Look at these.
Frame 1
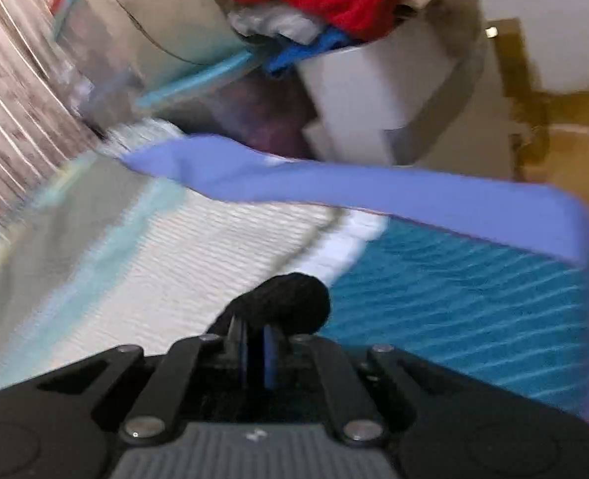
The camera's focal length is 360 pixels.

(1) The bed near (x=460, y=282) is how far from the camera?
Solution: 24 centimetres
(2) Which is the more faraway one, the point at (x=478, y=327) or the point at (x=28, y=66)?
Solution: the point at (x=28, y=66)
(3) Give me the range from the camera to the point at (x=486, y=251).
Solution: 25 centimetres
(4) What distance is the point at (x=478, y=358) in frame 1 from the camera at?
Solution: 19 centimetres
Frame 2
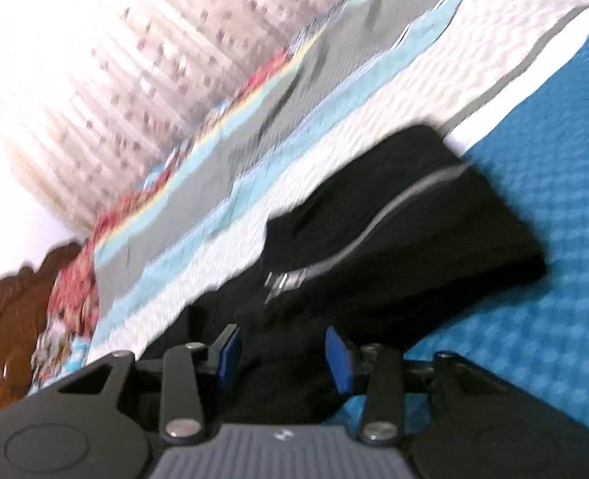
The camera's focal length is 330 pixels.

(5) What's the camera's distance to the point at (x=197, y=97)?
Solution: 134 centimetres
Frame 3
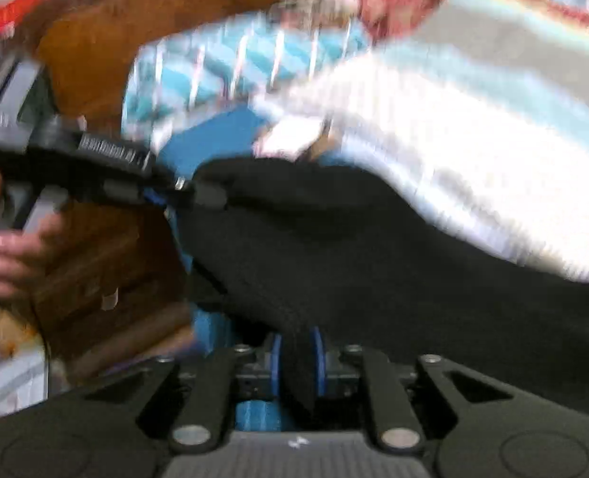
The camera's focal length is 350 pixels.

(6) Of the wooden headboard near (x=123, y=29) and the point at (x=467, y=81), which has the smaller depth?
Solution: the point at (x=467, y=81)
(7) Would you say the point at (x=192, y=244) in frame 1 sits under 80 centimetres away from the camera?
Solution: yes
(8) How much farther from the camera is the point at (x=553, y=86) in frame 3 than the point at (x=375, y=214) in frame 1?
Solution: 16 centimetres
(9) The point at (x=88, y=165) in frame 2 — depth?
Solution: 146 centimetres
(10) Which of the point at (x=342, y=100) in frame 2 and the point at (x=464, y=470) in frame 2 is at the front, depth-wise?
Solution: the point at (x=464, y=470) in frame 2
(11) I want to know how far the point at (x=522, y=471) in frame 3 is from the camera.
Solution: 4 centimetres
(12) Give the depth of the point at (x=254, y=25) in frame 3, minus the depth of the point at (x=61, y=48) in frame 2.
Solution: -26 centimetres
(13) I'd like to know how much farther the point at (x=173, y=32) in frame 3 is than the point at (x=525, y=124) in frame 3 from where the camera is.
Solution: 39 centimetres
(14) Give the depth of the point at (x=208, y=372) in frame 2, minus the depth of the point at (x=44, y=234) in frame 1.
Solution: -49 centimetres
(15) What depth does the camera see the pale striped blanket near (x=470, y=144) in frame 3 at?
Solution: 45 centimetres
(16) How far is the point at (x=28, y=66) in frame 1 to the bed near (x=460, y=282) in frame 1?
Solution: 142 centimetres
